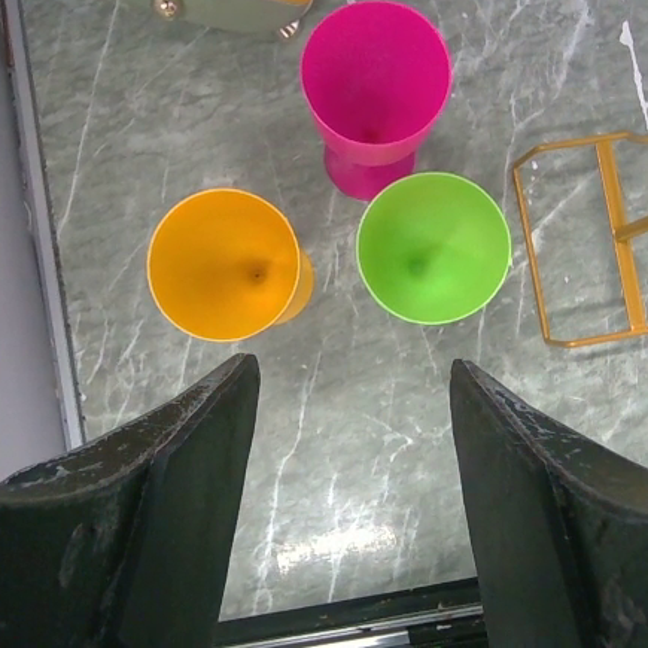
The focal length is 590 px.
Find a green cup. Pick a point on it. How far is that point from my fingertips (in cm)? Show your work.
Where the fingertips would meet: pixel (362, 368), depth ≈ 14.9 cm
Green cup: pixel (434, 239), depth ≈ 40.2 cm
Forward = object depth - fingertip depth = 40.2 - 14.9 = 25.3 cm
Right of the fingertips ≈ 5.1 cm
Down from the fingertips ≈ -5.7 cm
Distance = √(forward² + right² + down²) = √(25.3² + 5.1² + (-5.7)²) = 26.4 cm
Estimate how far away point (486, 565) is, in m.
0.108
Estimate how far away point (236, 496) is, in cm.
12.8
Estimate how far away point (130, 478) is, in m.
0.074
